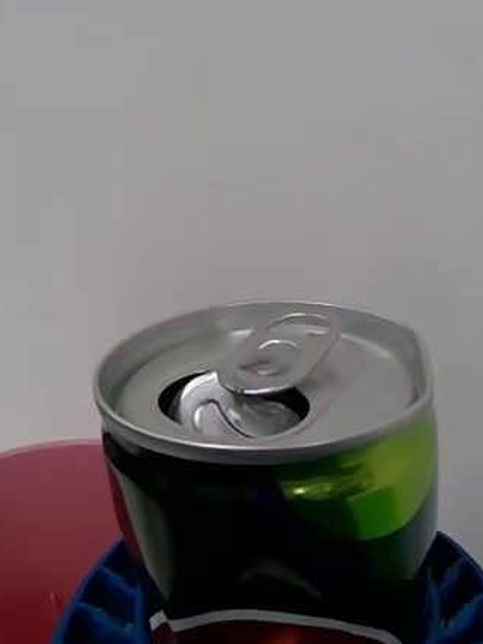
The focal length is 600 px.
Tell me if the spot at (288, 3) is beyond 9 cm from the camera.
yes
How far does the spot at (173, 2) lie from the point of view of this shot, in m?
0.245 m from the camera.
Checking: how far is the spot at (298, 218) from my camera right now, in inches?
Depth: 9.0 in.
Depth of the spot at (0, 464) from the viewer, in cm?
It's about 33.4 cm away.
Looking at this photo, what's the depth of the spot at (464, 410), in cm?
Depth: 20.0 cm.
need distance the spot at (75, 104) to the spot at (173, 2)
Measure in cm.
That's roughly 8.8 cm.
